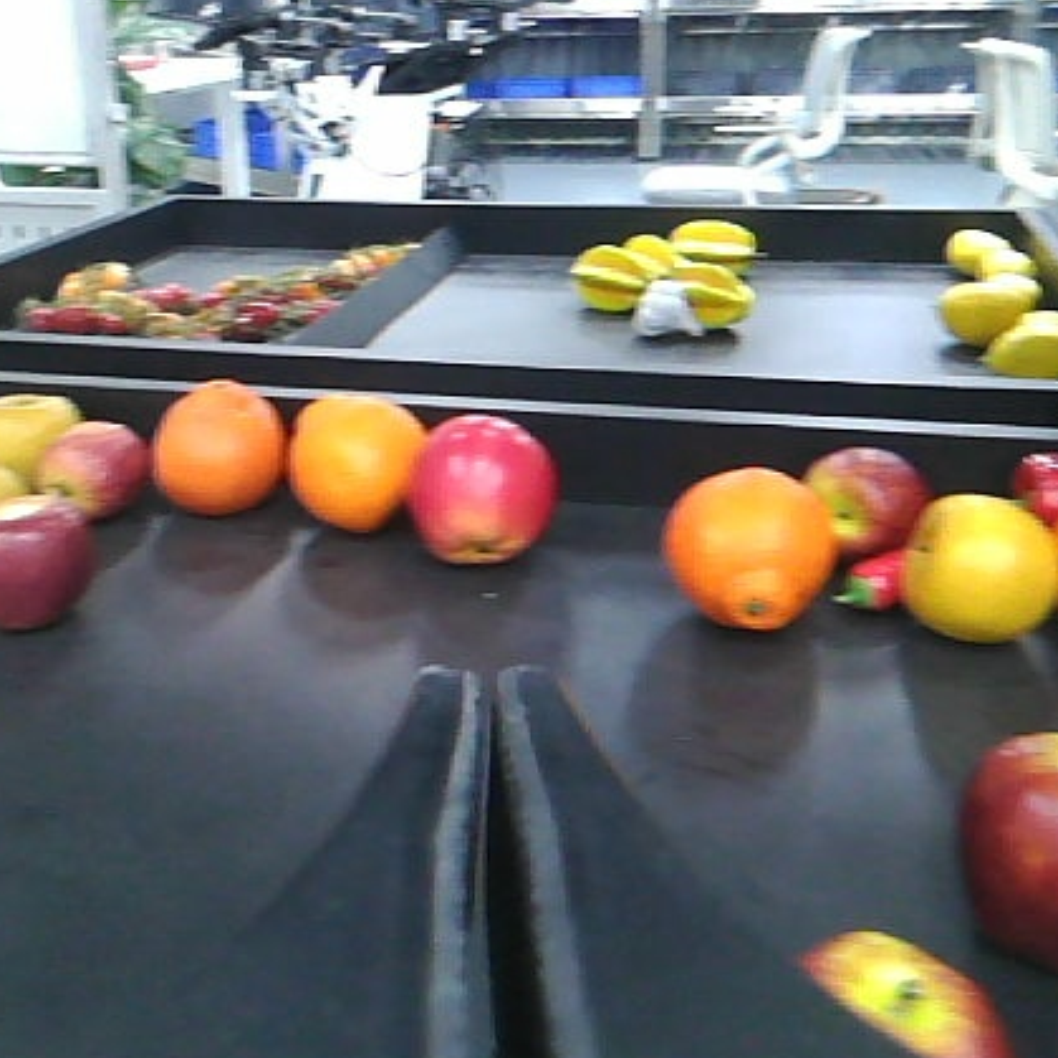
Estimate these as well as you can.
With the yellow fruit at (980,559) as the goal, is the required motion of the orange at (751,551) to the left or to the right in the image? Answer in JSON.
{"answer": "right"}
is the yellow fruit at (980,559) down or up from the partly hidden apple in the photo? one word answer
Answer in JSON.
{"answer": "up"}
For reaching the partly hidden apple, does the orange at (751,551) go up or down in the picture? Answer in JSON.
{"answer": "down"}
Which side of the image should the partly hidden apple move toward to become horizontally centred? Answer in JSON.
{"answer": "left"}
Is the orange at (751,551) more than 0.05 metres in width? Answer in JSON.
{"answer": true}
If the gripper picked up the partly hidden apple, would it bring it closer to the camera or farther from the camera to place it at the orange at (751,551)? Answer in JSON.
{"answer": "farther"}
